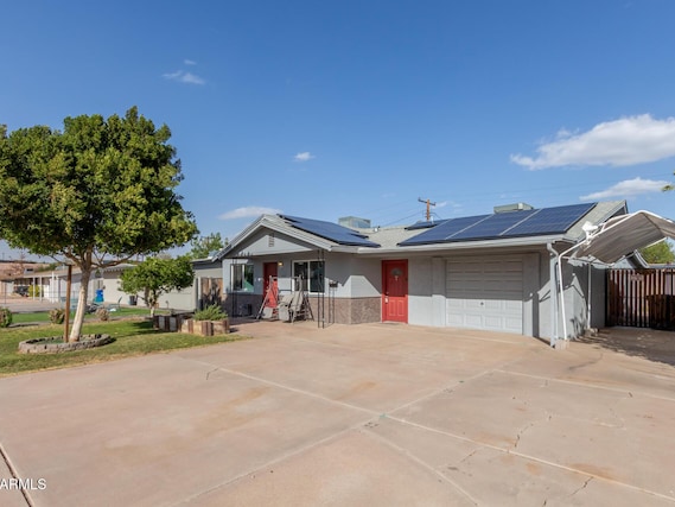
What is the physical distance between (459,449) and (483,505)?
99 centimetres

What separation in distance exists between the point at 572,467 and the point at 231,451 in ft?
10.8

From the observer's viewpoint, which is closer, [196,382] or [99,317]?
[196,382]

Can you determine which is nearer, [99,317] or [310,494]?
[310,494]

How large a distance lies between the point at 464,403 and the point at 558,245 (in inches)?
262

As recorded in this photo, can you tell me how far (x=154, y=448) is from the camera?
4.26 metres

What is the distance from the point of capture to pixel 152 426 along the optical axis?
192 inches

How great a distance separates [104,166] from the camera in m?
9.39

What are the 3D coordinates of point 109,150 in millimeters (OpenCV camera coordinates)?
(-5511, -2496, 9850)

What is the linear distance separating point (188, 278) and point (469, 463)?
16981mm

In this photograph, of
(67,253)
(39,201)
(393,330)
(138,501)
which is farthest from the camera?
(393,330)

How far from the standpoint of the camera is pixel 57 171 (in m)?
8.81

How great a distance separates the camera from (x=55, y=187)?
8.89 m

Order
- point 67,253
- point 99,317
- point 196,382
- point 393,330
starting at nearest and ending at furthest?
point 196,382 < point 67,253 < point 393,330 < point 99,317

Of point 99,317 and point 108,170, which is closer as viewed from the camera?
point 108,170

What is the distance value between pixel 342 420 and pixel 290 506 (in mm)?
1869

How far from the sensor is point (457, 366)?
7830 millimetres

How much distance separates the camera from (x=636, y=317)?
14.3 m

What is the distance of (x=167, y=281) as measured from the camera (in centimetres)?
1778

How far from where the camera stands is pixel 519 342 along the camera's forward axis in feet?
33.9

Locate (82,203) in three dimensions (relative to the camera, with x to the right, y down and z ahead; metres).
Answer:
(-5.71, -1.11, 9.12)

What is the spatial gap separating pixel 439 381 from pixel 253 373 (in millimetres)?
3323

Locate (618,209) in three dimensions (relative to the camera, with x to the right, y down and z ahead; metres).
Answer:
(8.84, -1.37, 12.60)
